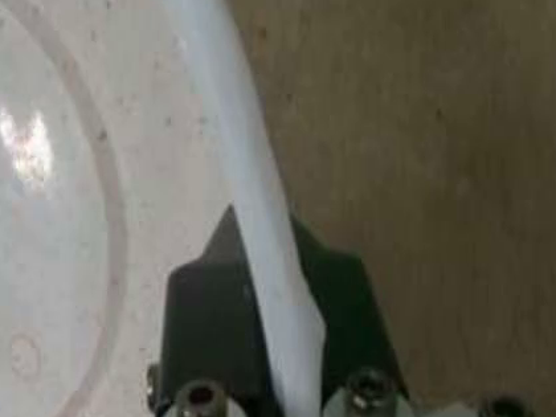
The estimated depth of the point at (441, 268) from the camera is 76 cm.
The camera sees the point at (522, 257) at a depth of 73 cm.
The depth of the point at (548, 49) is 70 cm.
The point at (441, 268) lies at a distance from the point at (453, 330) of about 6 cm.
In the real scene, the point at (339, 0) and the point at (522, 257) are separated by 29 cm, point to point.
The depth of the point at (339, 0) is 75 cm.
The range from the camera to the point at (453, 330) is 76 cm.
